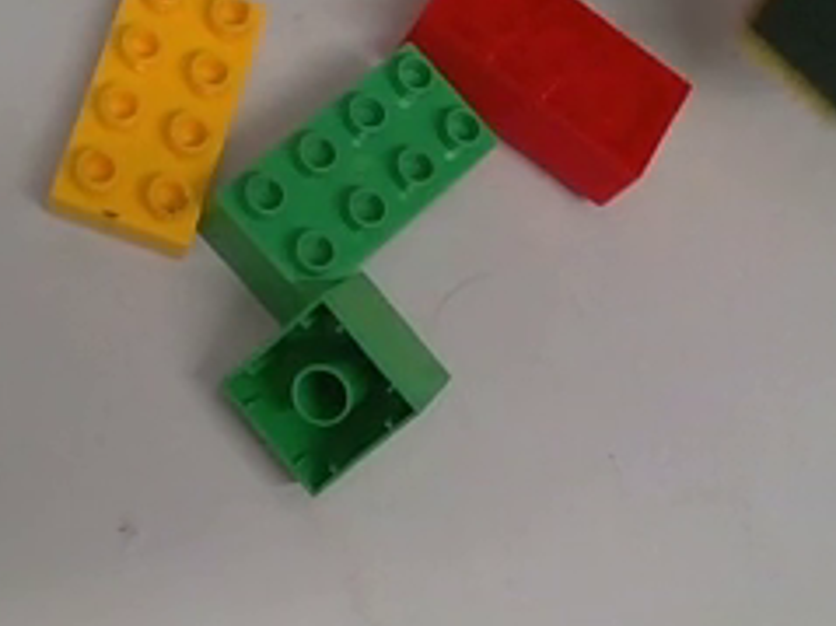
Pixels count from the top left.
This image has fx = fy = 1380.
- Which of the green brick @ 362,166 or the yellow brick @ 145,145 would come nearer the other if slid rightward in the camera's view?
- the yellow brick
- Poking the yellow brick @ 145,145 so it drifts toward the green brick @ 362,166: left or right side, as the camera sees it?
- left
